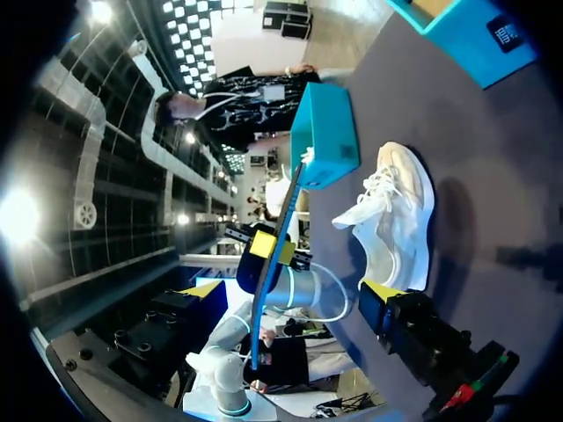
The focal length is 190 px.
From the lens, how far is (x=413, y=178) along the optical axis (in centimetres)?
25.4

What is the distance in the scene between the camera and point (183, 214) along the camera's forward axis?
20.714ft

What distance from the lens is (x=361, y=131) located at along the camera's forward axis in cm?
47.1

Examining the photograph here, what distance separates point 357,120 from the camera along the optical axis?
0.49 metres

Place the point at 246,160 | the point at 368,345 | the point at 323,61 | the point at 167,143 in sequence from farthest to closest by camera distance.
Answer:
the point at 246,160 → the point at 167,143 → the point at 323,61 → the point at 368,345

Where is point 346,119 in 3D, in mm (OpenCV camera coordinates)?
(162, -302, 503)

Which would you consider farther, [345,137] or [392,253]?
[345,137]

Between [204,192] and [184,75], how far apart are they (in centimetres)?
517.9

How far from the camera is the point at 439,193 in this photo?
238 millimetres

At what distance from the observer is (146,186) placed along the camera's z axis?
14.264 ft

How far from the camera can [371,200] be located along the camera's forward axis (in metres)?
0.27

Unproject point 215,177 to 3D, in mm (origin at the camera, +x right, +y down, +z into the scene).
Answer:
(-3602, -1802, 7881)

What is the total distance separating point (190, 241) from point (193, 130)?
4.71m

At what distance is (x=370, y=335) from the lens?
406 mm

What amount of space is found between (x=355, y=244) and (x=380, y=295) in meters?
0.48

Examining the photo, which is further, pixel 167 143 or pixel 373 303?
pixel 167 143

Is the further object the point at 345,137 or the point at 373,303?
the point at 345,137

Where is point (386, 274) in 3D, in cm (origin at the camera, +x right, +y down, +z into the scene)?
(16.1, 10.2, 28.1)

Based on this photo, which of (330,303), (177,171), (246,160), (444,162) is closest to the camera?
(444,162)

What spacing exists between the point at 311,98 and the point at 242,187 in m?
7.60

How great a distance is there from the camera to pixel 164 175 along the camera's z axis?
516.9 cm

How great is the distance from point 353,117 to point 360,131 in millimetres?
70

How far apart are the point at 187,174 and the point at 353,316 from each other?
776.7 cm
